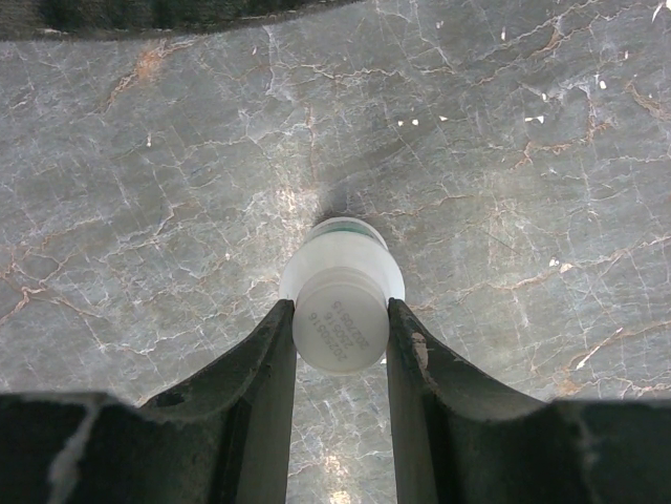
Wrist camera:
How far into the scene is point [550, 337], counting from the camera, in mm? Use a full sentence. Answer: Point [550, 337] sits 249 millimetres from the camera.
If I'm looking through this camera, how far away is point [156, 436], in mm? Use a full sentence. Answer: Measured from the camera, point [156, 436] is 43 millimetres away.
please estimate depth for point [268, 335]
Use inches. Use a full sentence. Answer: The estimated depth of point [268, 335] from the camera is 4.3 inches.
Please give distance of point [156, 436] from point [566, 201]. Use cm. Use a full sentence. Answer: A string stretched from point [156, 436] to point [566, 201] would measure 23.3 centimetres.
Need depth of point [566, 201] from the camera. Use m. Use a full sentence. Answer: Point [566, 201] is at a depth of 0.227 metres.
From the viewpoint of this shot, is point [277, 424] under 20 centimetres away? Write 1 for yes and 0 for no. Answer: 1
